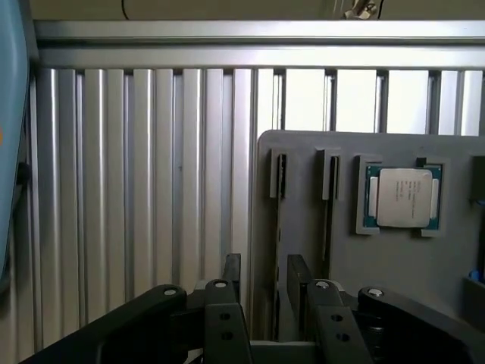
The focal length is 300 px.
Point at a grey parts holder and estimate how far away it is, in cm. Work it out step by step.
Position in the image: (308, 206)
Endpoints: (253, 234), (478, 240)
Size in the image = √((478 - 253)² + (240 - 234)²) = 225 px
Actual size ≈ 17.3 cm
Depth = focal length × actual size / size in the image = 300 × 17.3 / 225 = 23.1 cm
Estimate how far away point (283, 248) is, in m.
0.234
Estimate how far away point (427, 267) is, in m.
0.229
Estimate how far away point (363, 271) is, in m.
0.231
